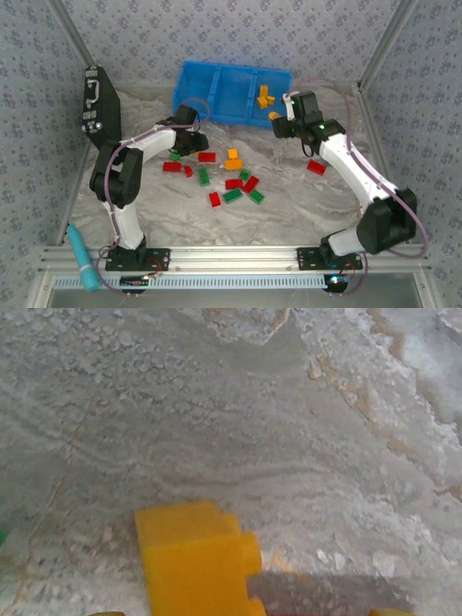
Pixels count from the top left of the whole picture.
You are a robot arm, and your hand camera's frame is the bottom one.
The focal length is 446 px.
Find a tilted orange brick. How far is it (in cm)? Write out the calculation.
Position in the image: (200, 592)
Endpoints: (150, 605), (247, 589)
Apparent span = sqrt((247 - 150)^2 + (605 - 589)^2) = 98 px
Physical span: about 1.9 cm
Depth = focal length * physical span / apparent span = 446 * 1.9 / 98 = 8.6 cm
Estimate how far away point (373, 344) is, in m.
0.12
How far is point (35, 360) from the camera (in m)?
0.10
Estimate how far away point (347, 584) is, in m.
0.13
